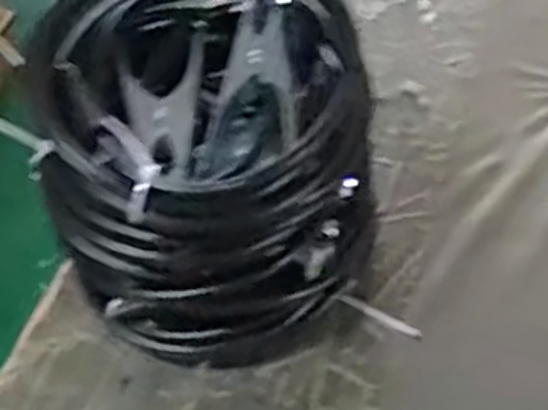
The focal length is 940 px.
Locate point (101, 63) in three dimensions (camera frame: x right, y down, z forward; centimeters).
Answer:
(-10.1, -8.3, 55.4)

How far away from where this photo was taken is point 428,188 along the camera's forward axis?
2.237 ft

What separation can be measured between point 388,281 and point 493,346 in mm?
80

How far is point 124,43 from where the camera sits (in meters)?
0.565

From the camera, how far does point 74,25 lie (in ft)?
1.799

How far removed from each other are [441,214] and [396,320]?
97mm

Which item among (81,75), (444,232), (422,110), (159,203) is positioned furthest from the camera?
(422,110)

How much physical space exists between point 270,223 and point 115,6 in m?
0.160

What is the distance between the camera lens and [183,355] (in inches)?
23.47

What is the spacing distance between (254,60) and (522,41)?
304 millimetres

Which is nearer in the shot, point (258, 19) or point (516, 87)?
point (258, 19)

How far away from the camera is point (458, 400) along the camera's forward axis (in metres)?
0.579

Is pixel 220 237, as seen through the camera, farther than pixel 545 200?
No

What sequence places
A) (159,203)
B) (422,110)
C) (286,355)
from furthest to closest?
(422,110) > (286,355) > (159,203)

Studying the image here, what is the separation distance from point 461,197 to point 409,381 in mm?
156

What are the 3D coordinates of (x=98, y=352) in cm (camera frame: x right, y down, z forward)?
(-11.4, 9.7, 60.8)

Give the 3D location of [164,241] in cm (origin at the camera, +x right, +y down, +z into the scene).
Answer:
(-6.0, 2.0, 51.2)

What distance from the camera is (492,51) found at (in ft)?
2.519

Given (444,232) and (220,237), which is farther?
(444,232)

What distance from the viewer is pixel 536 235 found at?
2.166ft

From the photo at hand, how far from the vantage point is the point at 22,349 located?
23.98 inches

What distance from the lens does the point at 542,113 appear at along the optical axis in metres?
0.722

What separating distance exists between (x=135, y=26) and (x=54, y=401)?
238 mm
